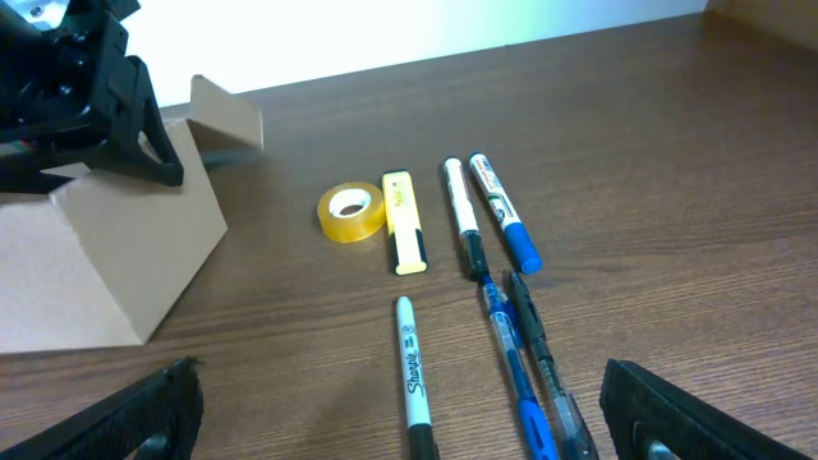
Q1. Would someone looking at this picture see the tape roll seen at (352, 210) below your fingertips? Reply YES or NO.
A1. NO.

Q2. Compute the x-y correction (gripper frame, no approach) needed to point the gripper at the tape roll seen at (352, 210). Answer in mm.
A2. Left 46 millimetres, then down 59 millimetres.

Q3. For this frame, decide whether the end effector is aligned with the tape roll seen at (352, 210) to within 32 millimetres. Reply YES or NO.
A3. NO.

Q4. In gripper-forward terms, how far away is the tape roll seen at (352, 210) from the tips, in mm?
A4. 250 millimetres.

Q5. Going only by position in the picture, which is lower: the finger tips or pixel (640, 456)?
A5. Pixel (640, 456).

